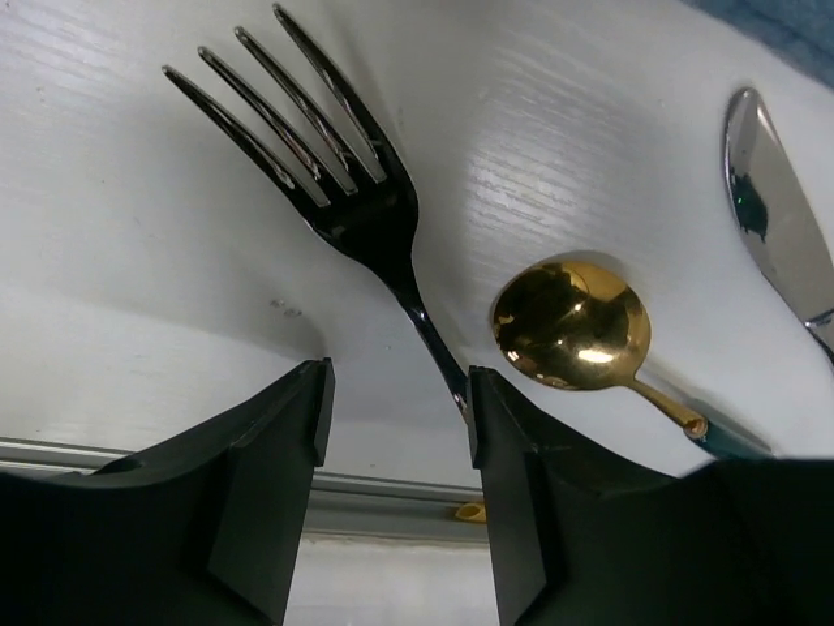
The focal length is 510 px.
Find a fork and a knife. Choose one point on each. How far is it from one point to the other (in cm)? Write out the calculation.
Fork: pixel (366, 218), depth ≈ 11.9 cm
Knife: pixel (779, 231), depth ≈ 13.5 cm
Difference in the image plane ≈ 10.9 cm
Depth difference = 13.5 - 11.9 = 1.6 cm
Distance = √(difference in the image plane² + depth difference²) = √(10.9² + 1.6²) = 11.0 cm
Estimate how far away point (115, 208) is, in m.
0.11
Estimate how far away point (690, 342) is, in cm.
16.7
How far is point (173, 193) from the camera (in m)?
0.11
